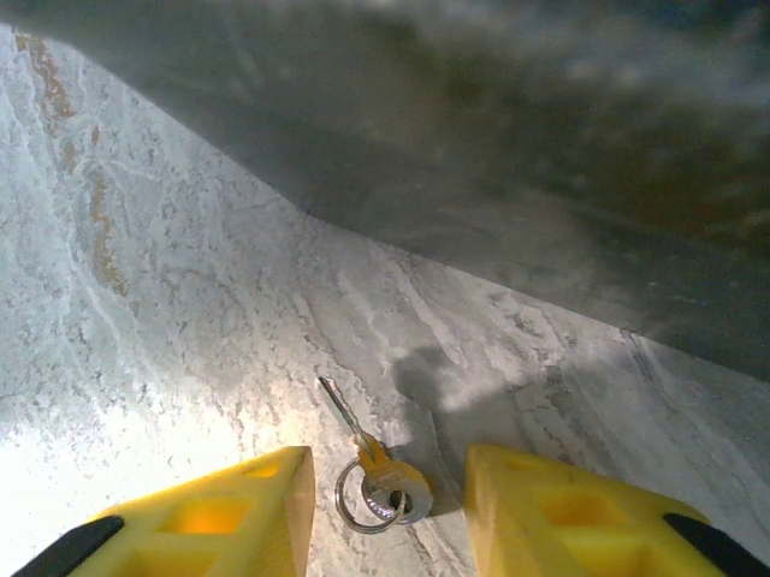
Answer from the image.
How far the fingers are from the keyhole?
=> approx 0.009 m
